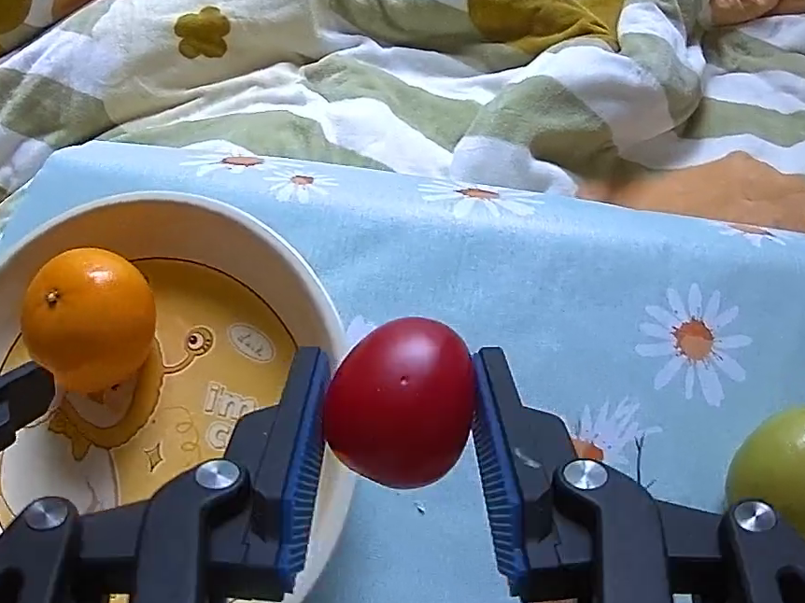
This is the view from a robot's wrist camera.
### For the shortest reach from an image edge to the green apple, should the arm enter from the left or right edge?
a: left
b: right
b: right

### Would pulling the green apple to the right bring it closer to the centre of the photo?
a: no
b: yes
a: no

